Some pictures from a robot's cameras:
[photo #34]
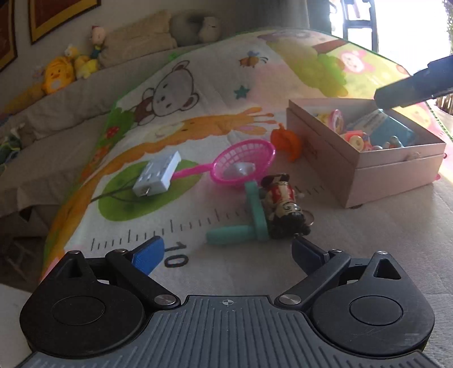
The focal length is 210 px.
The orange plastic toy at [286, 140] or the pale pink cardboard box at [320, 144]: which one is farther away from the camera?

orange plastic toy

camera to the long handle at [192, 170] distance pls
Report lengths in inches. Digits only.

10.7

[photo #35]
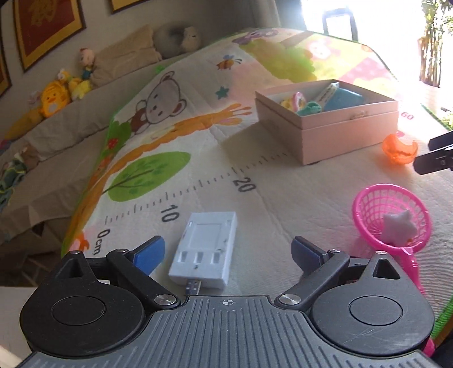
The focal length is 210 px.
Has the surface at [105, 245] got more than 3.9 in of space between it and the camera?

yes

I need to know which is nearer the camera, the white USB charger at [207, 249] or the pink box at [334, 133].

white USB charger

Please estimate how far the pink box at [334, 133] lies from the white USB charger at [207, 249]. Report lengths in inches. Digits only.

8.5

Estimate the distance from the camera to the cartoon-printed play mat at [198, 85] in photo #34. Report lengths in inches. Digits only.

23.5

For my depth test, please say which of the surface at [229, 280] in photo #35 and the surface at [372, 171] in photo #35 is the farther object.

surface at [372, 171] in photo #35

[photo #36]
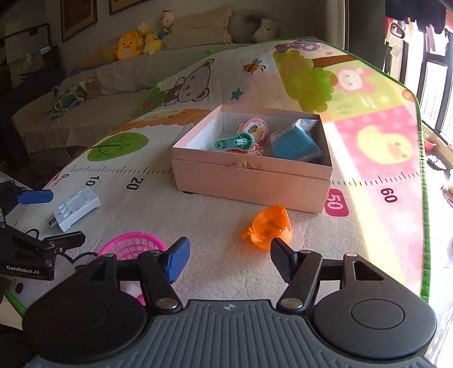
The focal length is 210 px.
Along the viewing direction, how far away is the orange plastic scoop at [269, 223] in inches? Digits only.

8.5

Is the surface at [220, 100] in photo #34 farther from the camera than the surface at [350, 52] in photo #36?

no

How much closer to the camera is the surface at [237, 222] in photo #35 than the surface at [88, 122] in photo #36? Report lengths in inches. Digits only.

28.3

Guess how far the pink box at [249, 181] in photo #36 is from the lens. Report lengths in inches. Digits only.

9.9

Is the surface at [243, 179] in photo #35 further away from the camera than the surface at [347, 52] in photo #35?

no

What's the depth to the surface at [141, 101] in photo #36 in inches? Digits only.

40.5

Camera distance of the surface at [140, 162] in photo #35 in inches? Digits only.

15.8

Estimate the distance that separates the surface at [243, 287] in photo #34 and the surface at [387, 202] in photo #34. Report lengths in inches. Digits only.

7.8

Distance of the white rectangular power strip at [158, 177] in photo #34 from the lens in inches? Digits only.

10.0

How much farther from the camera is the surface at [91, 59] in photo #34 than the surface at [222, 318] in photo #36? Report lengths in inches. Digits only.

35.3

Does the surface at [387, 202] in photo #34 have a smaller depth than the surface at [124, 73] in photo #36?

yes

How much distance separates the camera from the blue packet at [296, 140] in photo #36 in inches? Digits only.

11.7

